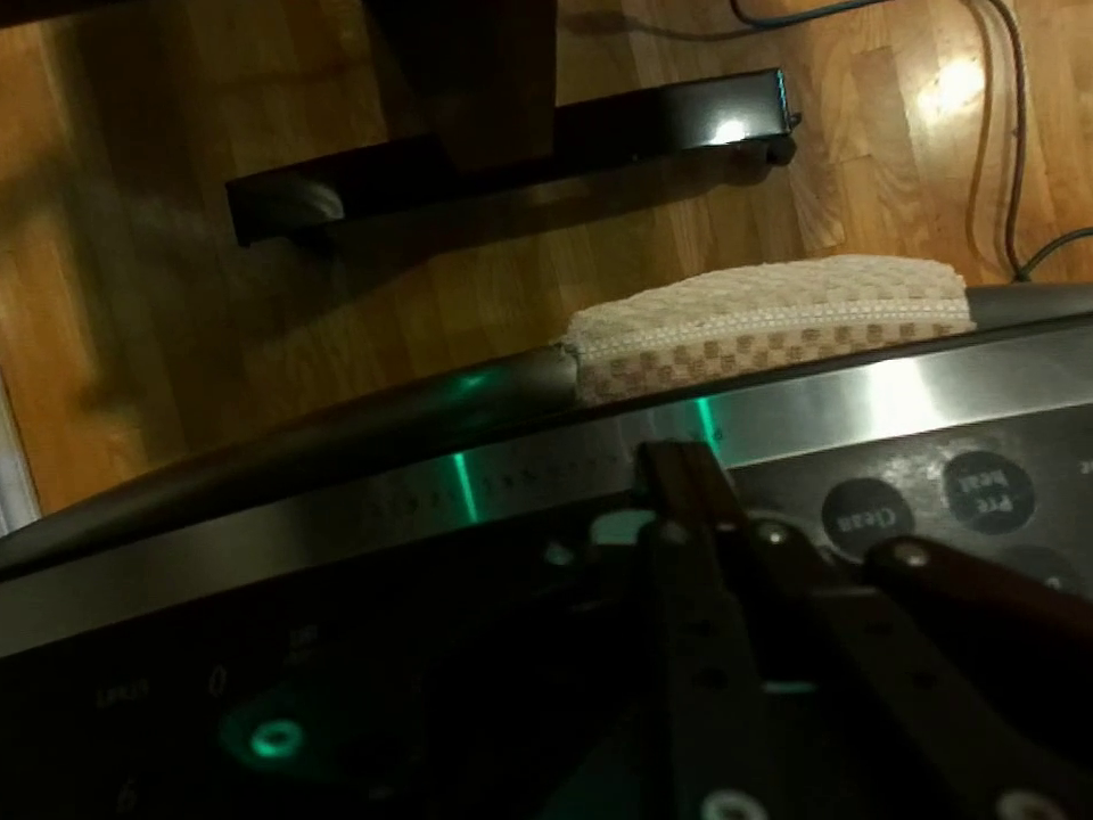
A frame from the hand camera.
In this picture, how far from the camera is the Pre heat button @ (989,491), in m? Roughly 0.175 metres.
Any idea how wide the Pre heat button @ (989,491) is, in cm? Roughly 1.8 centimetres.
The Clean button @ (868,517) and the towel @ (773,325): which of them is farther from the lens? The towel.
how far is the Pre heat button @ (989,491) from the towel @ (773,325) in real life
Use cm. Roughly 15.7 centimetres.
